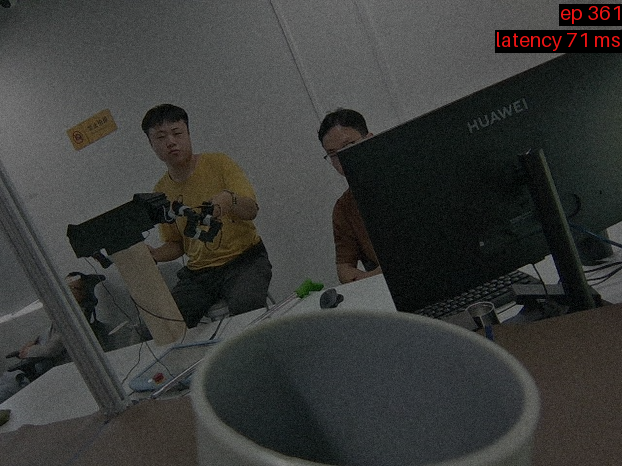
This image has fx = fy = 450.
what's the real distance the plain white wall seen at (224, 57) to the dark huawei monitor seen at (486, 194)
about 227.2 centimeters
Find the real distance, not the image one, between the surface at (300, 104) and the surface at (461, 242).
about 202.7 centimeters
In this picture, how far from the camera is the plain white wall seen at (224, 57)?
about 265.5 centimeters
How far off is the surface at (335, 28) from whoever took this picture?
about 245.5 centimeters
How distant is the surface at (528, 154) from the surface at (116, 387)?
about 92.8 centimeters
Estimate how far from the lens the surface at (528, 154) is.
about 68.6 centimeters
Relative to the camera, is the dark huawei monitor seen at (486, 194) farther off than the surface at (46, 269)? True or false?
false
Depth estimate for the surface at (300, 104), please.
about 263.0 centimeters
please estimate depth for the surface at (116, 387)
about 97.2 centimeters
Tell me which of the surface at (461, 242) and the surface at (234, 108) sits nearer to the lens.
the surface at (461, 242)
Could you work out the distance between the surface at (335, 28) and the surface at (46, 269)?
about 206.2 centimeters
